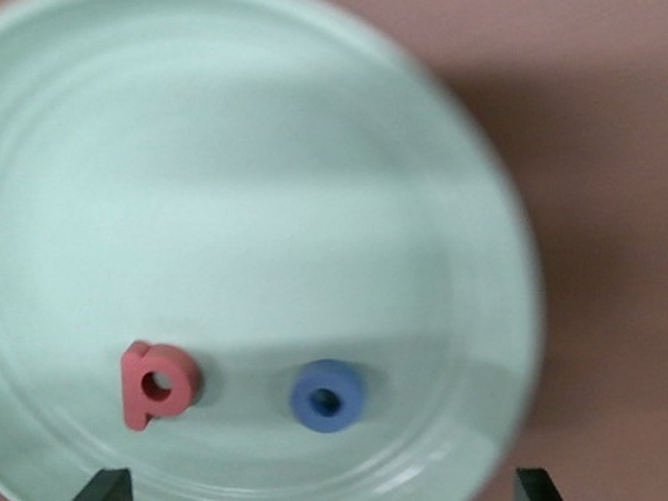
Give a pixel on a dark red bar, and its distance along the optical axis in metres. No dark red bar in this image.
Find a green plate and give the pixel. <30, 133>
